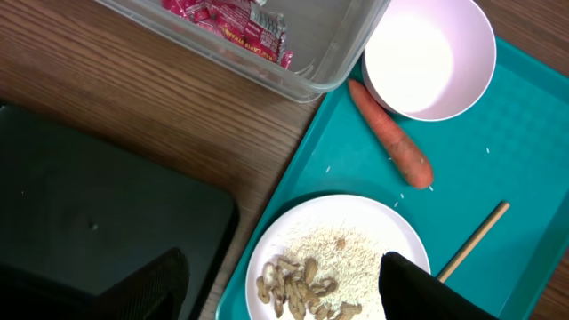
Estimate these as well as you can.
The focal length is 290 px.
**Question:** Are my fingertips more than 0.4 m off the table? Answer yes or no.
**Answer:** No.

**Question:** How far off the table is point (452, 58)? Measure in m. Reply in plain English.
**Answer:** Relative to the table, the height of point (452, 58) is 0.017 m.

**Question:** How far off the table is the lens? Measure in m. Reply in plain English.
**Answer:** The lens's height over the table is 0.298 m.

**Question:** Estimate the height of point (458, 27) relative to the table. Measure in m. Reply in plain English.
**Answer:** Measured up from the table, point (458, 27) is at 0.032 m.

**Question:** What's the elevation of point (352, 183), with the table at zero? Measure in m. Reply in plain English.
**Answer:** Point (352, 183) is 0.000 m above the table.

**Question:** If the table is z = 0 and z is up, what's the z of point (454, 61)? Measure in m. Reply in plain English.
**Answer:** Relative to the table, the height of point (454, 61) is 0.018 m.

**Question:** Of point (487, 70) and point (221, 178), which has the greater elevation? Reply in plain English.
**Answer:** Of point (487, 70) and point (221, 178), point (487, 70) is higher.

